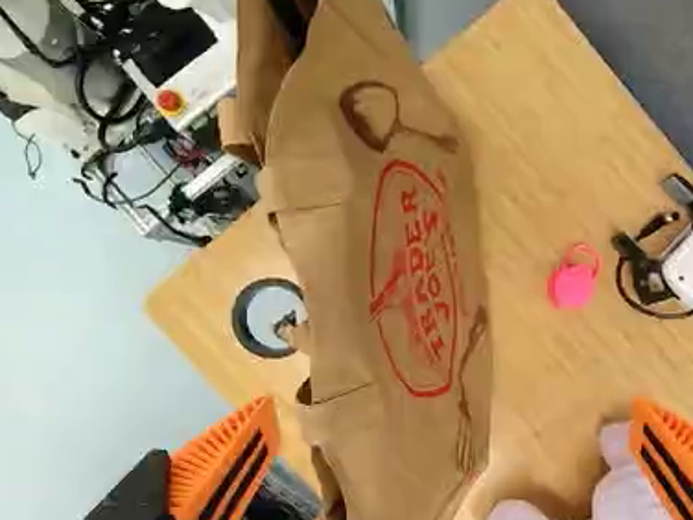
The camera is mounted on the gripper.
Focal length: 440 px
depth to the point at (155,96): 31.2in
the point at (563,417) z-depth: 18.6in
spatial distance the point at (155,96) to the point at (563,417): 29.8in
proximity winner the point at (474,233) vs the point at (96,329): the point at (474,233)
distance from camera to the point at (618,375): 18.3in
farther from viewpoint the point at (354,45) vs the point at (198,380): the point at (198,380)
d(the point at (474,233), the point at (198,380)): 40.1in
